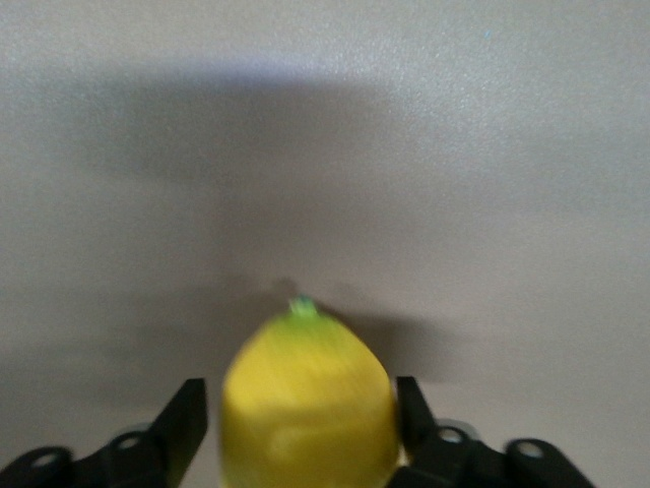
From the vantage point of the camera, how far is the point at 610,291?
149mm

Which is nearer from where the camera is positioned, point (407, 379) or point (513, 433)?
point (407, 379)

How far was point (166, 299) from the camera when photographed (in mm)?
149

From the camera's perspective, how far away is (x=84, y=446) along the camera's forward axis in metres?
0.170

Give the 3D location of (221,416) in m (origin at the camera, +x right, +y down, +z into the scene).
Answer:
(-0.036, 0.057, 0.131)

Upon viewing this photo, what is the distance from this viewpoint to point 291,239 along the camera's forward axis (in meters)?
0.142

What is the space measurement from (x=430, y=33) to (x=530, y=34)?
0.104 ft

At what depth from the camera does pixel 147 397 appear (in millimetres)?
163

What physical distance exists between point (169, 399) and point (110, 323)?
40mm

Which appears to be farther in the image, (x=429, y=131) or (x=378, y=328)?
(x=378, y=328)

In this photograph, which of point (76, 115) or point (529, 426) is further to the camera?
point (529, 426)

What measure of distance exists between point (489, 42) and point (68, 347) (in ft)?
0.620

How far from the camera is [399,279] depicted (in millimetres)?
147

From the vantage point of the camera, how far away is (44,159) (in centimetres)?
13.3

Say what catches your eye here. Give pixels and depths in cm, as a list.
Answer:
- lemon [305,402]: 11.9 cm

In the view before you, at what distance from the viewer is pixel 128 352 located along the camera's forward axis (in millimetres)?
156

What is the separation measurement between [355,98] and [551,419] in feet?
0.510

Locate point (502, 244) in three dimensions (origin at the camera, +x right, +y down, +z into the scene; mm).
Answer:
(64, 0, 143)
